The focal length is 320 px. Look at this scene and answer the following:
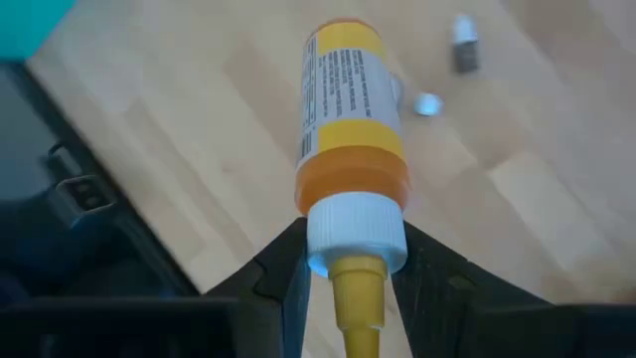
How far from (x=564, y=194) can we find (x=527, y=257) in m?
0.07

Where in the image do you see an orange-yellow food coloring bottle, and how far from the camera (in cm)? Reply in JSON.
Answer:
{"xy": [342, 99], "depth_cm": 10.4}

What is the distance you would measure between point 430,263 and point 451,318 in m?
0.01

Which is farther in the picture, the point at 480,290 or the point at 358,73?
the point at 358,73

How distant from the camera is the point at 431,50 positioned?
0.939 feet

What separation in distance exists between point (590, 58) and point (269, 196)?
309mm

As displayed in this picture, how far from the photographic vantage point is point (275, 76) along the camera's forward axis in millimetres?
318

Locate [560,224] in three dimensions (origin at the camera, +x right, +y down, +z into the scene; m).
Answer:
(0.219, 0.042, 0.288)

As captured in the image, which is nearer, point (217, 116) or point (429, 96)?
point (429, 96)

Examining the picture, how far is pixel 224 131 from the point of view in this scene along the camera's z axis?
33.9 centimetres

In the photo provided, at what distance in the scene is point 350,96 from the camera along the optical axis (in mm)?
104

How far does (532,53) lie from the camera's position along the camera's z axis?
272 mm

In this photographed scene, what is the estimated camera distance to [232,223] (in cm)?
35.6

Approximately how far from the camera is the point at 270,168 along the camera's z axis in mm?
335

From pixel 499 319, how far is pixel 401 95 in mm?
272

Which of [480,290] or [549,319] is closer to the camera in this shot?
[549,319]

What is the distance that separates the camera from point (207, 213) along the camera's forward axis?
1.181 feet

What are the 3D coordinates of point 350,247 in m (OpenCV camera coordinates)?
(0.008, 0.017, 0.078)
